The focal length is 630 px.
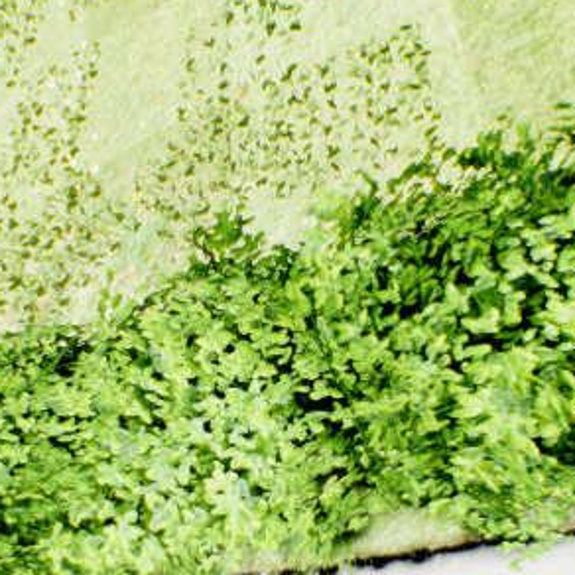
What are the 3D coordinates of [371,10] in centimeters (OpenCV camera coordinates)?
(69, -228, 583)

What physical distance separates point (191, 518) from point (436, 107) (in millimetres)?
3767

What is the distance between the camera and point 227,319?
8.40ft

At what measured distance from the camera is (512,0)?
512cm

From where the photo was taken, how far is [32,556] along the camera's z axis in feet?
11.6

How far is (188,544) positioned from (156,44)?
585cm

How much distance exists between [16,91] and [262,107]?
13.9ft

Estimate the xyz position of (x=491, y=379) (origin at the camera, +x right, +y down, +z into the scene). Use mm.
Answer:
(588, 276, 1838)

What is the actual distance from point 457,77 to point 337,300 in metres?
3.43

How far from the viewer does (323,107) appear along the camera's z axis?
18.1ft

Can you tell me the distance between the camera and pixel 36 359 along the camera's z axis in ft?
10.3

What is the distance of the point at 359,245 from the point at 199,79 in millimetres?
4428

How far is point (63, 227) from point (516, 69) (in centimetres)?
429

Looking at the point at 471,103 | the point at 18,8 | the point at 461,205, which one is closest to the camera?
the point at 461,205

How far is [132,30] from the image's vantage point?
7.66 metres

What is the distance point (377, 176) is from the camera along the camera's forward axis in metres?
4.86

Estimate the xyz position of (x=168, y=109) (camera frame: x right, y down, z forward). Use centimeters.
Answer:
(-120, -171, 656)

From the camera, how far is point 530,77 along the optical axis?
467cm

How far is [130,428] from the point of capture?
244cm

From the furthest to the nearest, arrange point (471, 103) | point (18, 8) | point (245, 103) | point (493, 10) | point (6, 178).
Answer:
point (18, 8), point (6, 178), point (245, 103), point (493, 10), point (471, 103)

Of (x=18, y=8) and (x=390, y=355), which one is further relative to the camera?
(x=18, y=8)

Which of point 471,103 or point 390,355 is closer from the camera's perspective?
point 390,355
